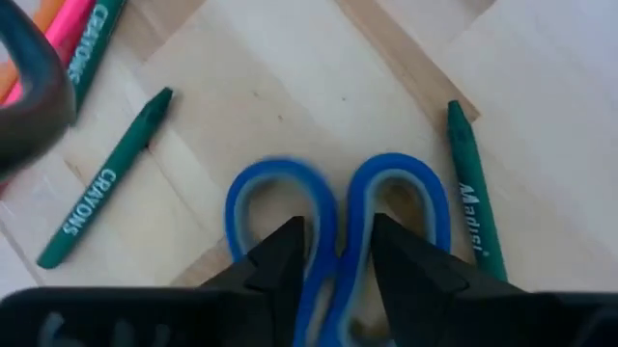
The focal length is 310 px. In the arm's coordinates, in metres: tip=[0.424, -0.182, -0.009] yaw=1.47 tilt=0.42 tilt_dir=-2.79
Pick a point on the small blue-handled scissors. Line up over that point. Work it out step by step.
Small blue-handled scissors: pixel (391, 165)
Where the gripper would land: (339, 230)
Gap right in the picture ≈ 0.017 m
Gap up in the picture ≈ 0.022 m
Picture right, in the arm's axes = (cos(yaw), sin(yaw)) = (cos(1.47), sin(1.47)) = (0.101, 0.995)
Picture up, in the arm's axes = (-sin(yaw), cos(yaw)) = (-0.995, 0.101)
Move = gap right × picture right + gap up × picture up = 0.017 × (0.101, 0.995) + 0.022 × (-0.995, 0.101) = (-0.020, 0.019) m
New position = tip + move = (0.424, -0.182) + (-0.020, 0.019) = (0.404, -0.163) m
Length of the move = √((-0.020)² + 0.019²) = 0.028 m
Lined up to begin with (within 0.02 m)? 0.028 ≥ 0.02, so no
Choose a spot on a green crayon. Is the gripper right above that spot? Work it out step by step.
Green crayon: pixel (87, 208)
Where the gripper would land: (339, 230)
Gap right in the picture ≈ -0.091 m
Gap up in the picture ≈ 0.008 m
Picture right, in the arm's axes = (cos(yaw), sin(yaw)) = (cos(1.47), sin(1.47)) = (0.101, 0.995)
Picture up, in the arm's axes = (-sin(yaw), cos(yaw)) = (-0.995, 0.101)
Move = gap right × picture right + gap up × picture up = -0.091 × (0.101, 0.995) + 0.008 × (-0.995, 0.101) = (-0.017, -0.090) m
New position = tip + move = (0.424, -0.182) + (-0.017, -0.090) = (0.407, -0.272) m
Length of the move = √((-0.017)² + (-0.090)²) = 0.092 m
Lined up (within 0.02 m)? 0.092 ≥ 0.02, so no
